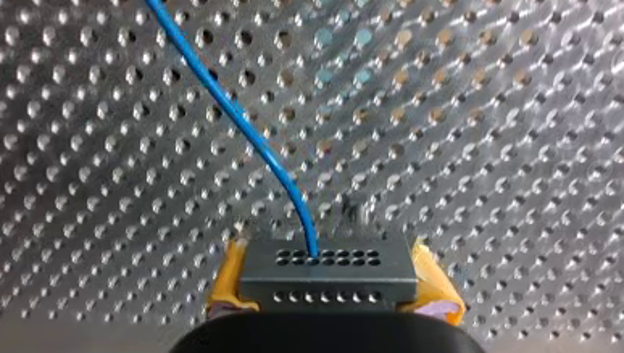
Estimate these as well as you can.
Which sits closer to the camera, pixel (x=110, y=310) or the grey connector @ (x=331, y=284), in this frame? The grey connector @ (x=331, y=284).
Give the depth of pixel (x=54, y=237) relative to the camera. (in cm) About 31.2 cm.
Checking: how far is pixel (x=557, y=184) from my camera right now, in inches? About 10.6 in.
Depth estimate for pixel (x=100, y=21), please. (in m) About 0.251 m.
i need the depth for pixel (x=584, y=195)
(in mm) About 270 mm.
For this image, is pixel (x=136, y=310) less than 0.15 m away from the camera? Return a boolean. False
